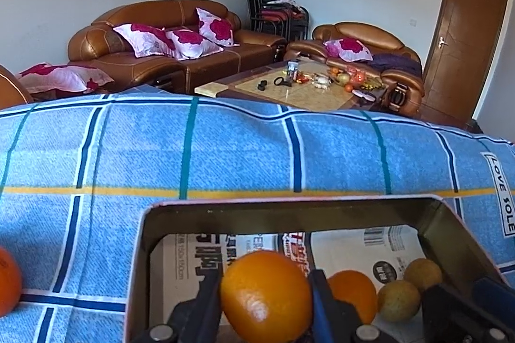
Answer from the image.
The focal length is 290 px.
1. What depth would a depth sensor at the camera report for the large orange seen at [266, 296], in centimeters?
about 9.4 cm
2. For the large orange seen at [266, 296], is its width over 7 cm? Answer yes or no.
no
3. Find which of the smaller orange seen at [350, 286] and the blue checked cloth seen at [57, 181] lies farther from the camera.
the blue checked cloth
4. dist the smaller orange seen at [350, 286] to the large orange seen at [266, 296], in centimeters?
about 6.3 cm
